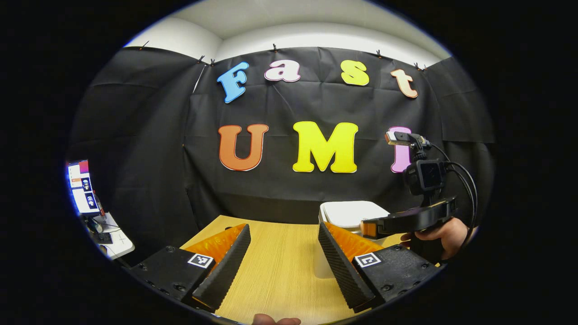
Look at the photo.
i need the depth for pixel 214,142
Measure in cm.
Roughly 72.0 cm.
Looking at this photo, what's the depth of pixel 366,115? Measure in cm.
Roughly 63.6 cm.
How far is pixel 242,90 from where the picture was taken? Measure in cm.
Roughly 67.4 cm.
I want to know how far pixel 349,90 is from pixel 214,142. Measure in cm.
Roughly 80.6 cm.
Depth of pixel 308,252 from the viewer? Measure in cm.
Roughly 46.1 cm.
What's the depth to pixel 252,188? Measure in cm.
Roughly 73.8 cm.
